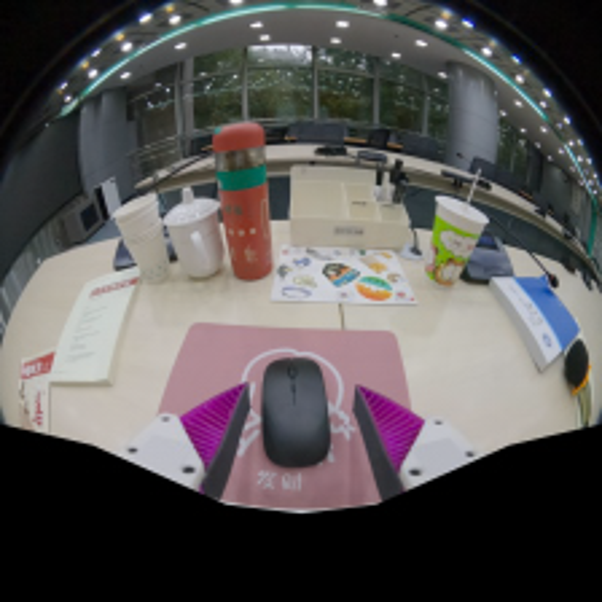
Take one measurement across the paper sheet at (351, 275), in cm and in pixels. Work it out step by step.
Actual size: about 20.8 cm
Endpoints: (276, 272), (405, 278)
Size in pixels = sqrt((405 - 276)^2 + (278 - 272)^2) = 129 px
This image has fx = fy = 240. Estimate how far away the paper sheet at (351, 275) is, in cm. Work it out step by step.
Depth = focal length * actual size / size in pixels = 240 * 20.8 / 129 = 38.7 cm
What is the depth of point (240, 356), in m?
0.25
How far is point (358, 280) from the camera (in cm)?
34.8
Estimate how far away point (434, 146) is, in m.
2.34
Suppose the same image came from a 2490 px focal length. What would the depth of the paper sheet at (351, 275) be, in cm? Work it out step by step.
Depth = focal length * actual size / size in pixels = 2490 * 20.8 / 129 = 401.5 cm
